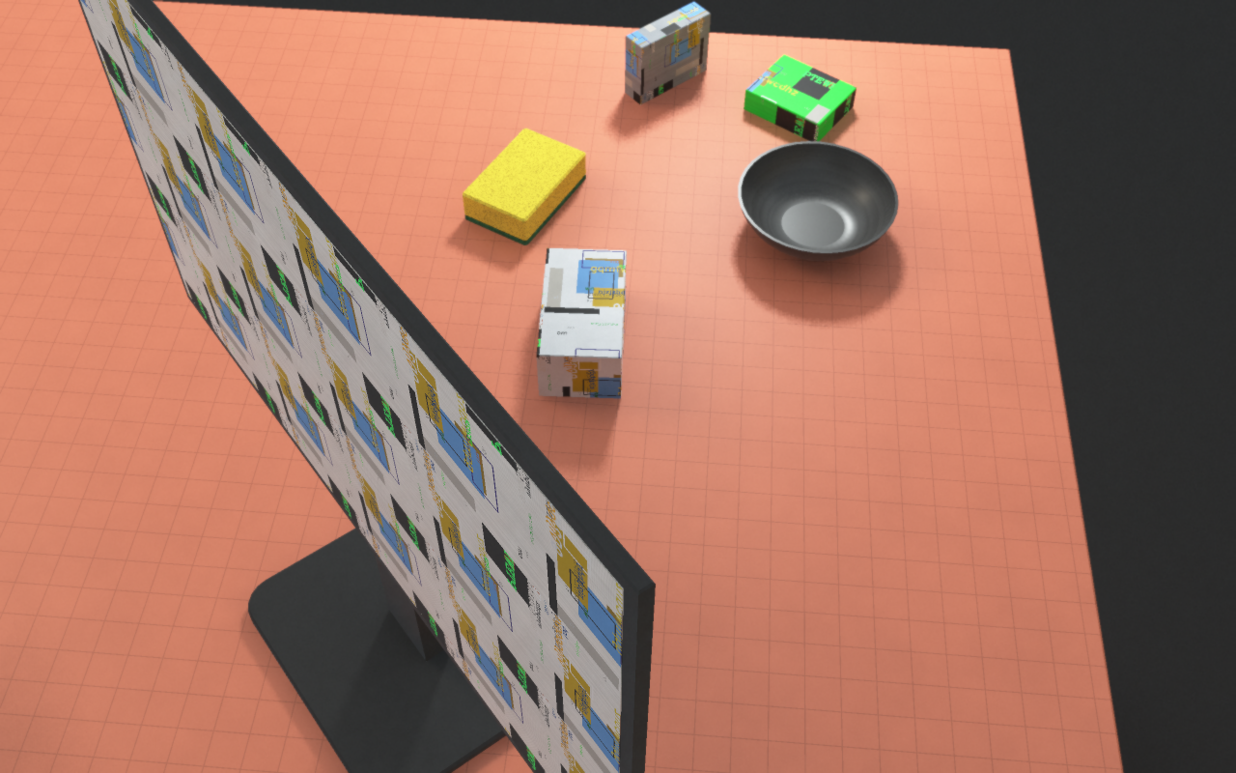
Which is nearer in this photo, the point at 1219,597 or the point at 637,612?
the point at 637,612

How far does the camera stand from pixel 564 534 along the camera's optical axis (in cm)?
52.8

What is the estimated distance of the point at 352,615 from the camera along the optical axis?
103.5 cm

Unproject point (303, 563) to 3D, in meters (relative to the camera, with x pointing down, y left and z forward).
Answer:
(0.142, 0.252, 1.064)

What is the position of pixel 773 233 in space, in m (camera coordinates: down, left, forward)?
(-0.150, -0.153, 1.303)

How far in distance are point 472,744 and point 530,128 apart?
2.249 ft

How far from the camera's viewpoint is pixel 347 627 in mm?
1029

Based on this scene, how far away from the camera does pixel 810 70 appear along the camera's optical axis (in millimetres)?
1422

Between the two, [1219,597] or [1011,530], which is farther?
[1219,597]

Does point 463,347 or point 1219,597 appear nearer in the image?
point 463,347

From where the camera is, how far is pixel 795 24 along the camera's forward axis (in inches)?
112.62

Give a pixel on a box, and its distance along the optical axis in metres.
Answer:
(800, 99), 1.393 metres

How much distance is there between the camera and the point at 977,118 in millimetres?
1417

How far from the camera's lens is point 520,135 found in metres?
1.342

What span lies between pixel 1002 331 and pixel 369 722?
0.667 m

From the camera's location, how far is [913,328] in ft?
4.051

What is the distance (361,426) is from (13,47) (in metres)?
0.988

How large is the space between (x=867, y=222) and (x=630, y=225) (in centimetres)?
23.3
